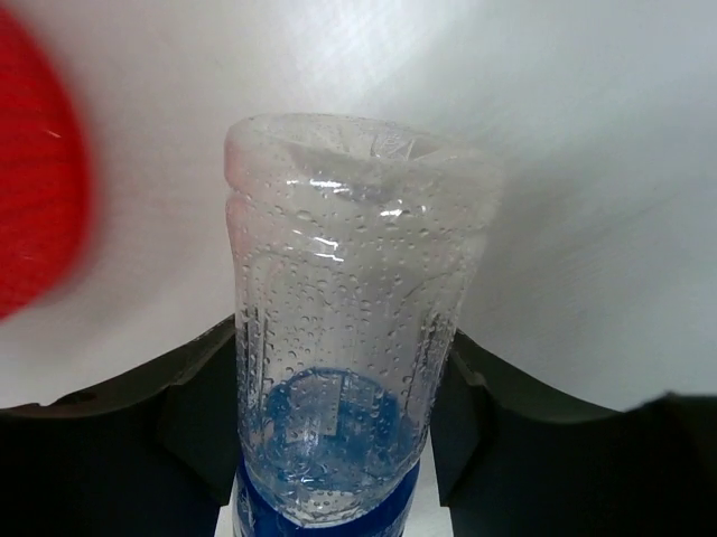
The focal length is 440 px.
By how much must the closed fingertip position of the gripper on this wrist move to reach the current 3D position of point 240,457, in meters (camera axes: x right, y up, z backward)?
(-0.027, -0.034, 0.028)

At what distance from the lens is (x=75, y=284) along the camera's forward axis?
0.807 feet

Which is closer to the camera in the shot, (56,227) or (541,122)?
(541,122)

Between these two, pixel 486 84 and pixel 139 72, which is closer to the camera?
pixel 486 84

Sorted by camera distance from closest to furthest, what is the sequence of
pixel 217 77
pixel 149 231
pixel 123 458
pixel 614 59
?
1. pixel 123 458
2. pixel 614 59
3. pixel 217 77
4. pixel 149 231

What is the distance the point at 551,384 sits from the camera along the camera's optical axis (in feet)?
0.68

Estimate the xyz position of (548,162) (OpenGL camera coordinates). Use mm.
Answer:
(75, 45, -174)

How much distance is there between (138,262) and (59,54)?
10.3 centimetres

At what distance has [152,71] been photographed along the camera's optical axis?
19.4cm

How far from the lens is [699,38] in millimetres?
150

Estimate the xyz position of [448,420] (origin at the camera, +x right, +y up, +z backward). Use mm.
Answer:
(21, -34, -102)

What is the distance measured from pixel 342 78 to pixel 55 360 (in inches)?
9.62

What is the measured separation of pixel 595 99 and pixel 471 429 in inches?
5.59

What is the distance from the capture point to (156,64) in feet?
0.63

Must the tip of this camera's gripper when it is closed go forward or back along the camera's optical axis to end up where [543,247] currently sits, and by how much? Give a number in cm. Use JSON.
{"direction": "forward", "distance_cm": 3.6}

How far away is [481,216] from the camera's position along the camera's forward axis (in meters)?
0.18

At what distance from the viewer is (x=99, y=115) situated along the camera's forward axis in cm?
20.7

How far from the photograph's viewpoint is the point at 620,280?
7.23 inches

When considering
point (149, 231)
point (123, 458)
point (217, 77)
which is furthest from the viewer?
point (149, 231)

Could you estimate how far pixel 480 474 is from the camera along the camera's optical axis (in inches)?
2.98

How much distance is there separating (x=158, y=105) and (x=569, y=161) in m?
0.18

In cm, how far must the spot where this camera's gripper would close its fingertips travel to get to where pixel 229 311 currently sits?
10.2

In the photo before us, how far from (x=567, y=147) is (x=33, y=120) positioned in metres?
0.22

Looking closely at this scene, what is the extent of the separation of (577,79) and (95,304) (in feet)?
0.86

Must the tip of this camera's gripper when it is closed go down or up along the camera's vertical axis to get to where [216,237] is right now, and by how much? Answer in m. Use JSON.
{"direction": "up", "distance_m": 0.035}

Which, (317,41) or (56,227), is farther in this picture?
(56,227)

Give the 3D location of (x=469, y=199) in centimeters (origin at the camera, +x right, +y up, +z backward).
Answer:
(4.6, 3.2, -18.3)
